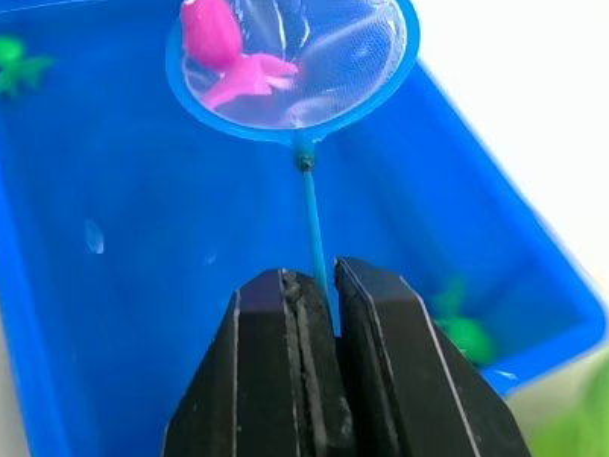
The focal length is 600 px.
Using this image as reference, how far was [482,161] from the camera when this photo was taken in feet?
0.72

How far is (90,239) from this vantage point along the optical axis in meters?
0.24

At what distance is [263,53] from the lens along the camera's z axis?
0.561 feet

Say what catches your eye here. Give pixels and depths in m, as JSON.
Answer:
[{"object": "pink fish", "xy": [210, 37], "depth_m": 0.166}]

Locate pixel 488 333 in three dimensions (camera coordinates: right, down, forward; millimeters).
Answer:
(69, 39, 226)

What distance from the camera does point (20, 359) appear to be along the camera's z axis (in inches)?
6.34

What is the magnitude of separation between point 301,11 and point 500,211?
9.9 centimetres

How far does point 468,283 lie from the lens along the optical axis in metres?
0.23

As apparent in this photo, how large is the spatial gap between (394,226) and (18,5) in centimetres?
21.5

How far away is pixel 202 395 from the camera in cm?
6.3

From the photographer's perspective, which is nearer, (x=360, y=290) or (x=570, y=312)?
(x=360, y=290)

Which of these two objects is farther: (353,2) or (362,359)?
(353,2)

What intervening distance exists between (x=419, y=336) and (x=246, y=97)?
0.355 feet

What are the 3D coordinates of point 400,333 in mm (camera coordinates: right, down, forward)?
(11, 12, 68)

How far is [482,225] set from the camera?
8.76 inches

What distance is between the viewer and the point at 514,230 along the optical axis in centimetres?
21.0

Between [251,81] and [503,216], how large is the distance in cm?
10.4

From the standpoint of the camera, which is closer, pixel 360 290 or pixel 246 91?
pixel 360 290
